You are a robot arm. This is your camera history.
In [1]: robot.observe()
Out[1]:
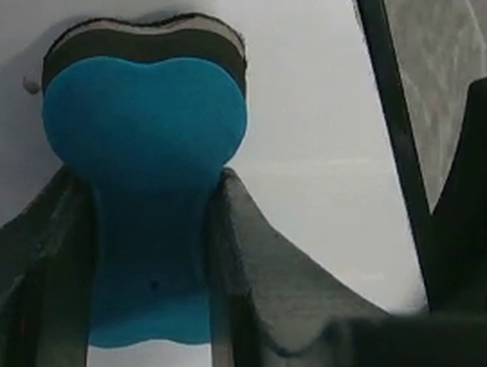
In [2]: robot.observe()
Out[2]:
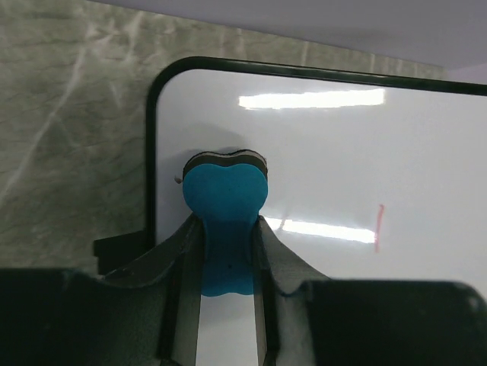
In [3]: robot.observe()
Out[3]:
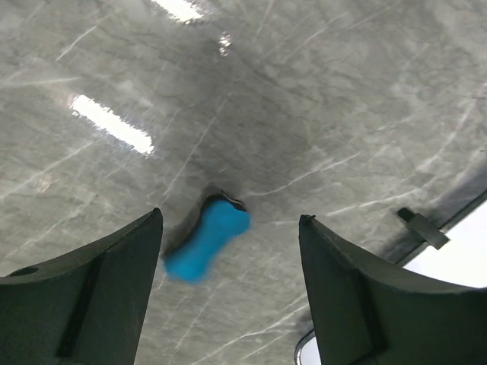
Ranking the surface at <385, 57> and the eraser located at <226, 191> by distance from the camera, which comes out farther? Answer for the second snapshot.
The surface at <385, 57>, I'd say.
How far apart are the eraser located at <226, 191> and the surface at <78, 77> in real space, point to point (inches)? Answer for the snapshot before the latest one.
That's roughly 4.6in.
